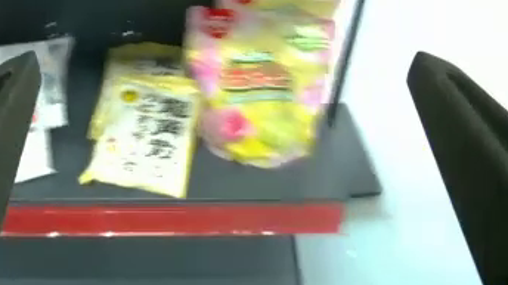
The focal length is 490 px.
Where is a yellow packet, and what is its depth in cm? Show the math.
Location: (142, 160)
Edge pixels: (104, 126), (194, 139)
Span in pixels = √((194 - 104)² + (139 - 126)²) = 91 px
Physical span ≈ 12.5 cm
Depth = focal length · physical span / span in pixels = 490 · 12.5 / 91 = 67.3 cm
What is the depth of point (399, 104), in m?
1.464
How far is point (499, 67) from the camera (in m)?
1.598
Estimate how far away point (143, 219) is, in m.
0.617
